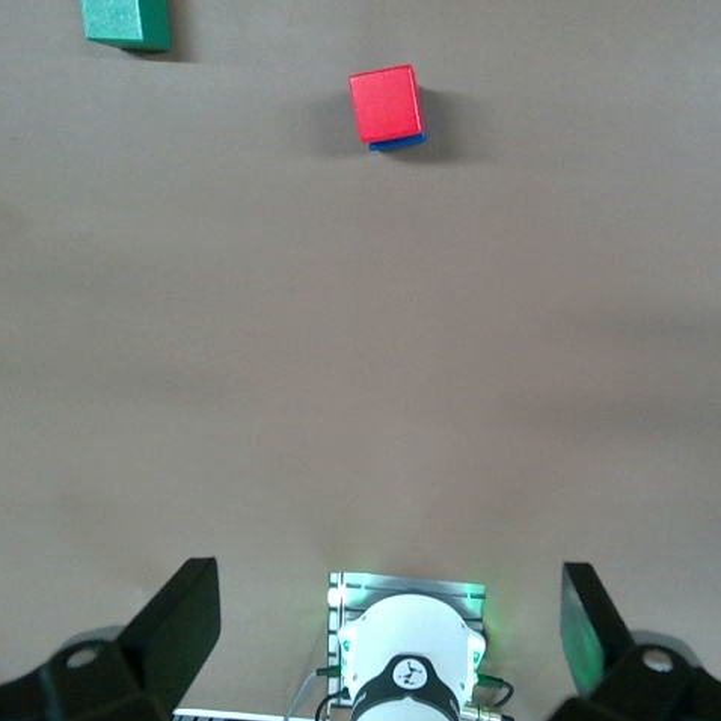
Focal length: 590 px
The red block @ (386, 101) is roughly 0.05 meters across.
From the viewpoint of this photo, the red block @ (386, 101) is 0.46 meters away.
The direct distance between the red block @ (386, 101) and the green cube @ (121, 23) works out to 0.23 meters.
